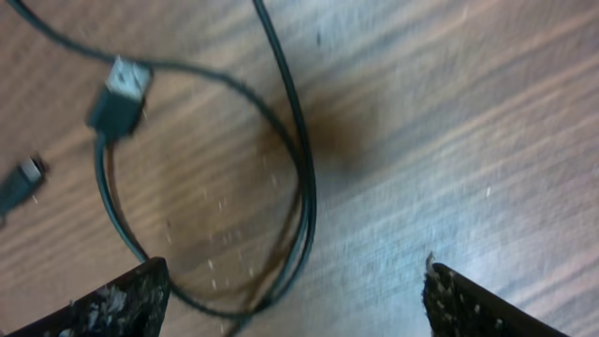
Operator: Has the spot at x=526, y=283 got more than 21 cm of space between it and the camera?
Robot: no
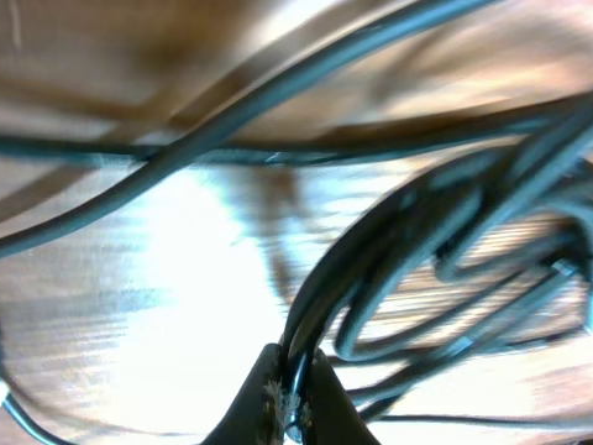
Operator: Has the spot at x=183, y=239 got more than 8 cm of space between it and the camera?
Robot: yes
